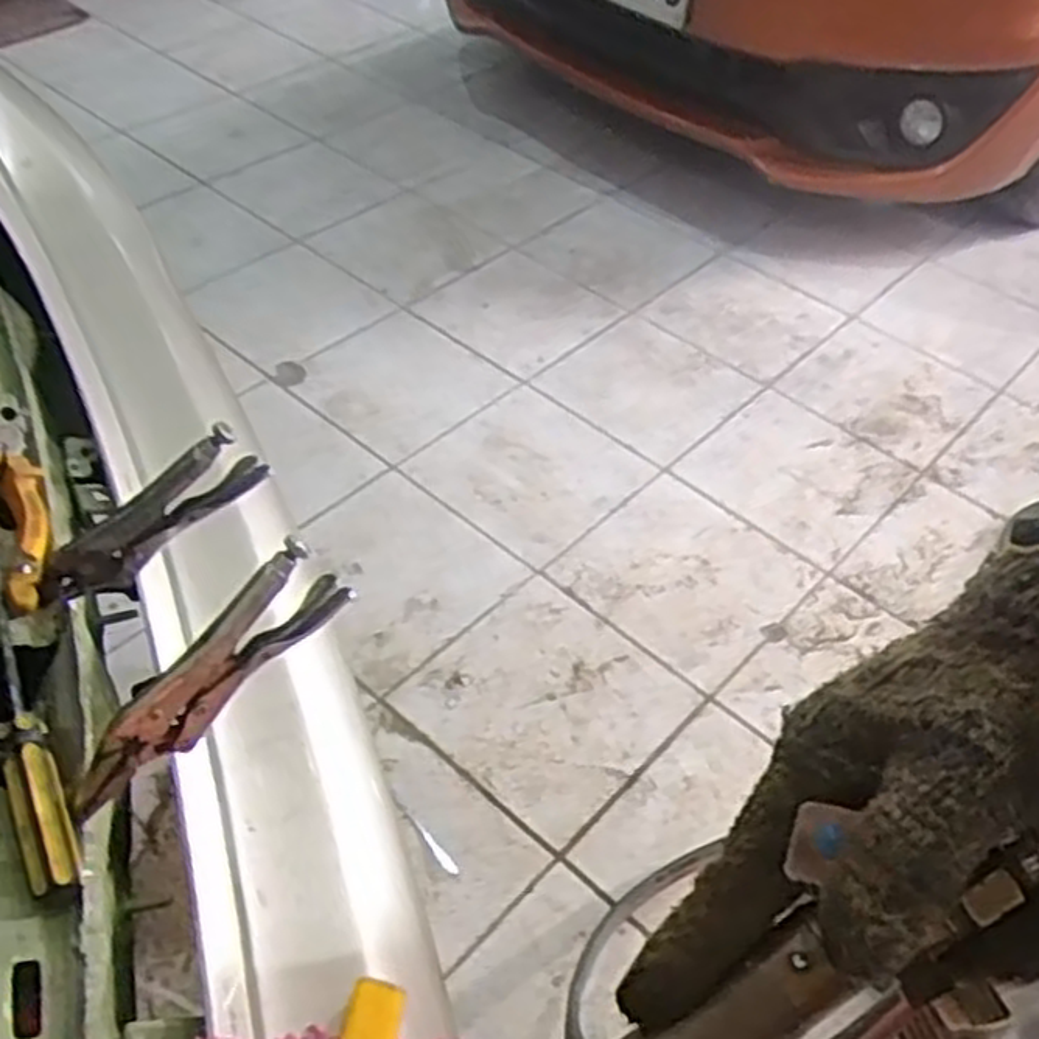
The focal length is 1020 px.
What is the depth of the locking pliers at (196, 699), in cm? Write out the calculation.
Edges: (76, 824), (329, 574)
Real span across the line of sight ~ 15.5 cm
Span in pixels = sqrt((329 - 76)**2 + (824 - 574)**2) = 356 px
Distance = focal length * real span / span in pixels = 1020 * 15.5 / 356 = 44.4 cm
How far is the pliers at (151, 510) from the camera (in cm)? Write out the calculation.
Edges: (39, 592), (233, 441)
Real span across the line of sight ~ 12.5 cm
Span in pixels = sqrt((233 - 39)**2 + (592 - 441)**2) = 246 px
Distance = focal length * real span / span in pixels = 1020 * 12.5 / 246 = 51.8 cm
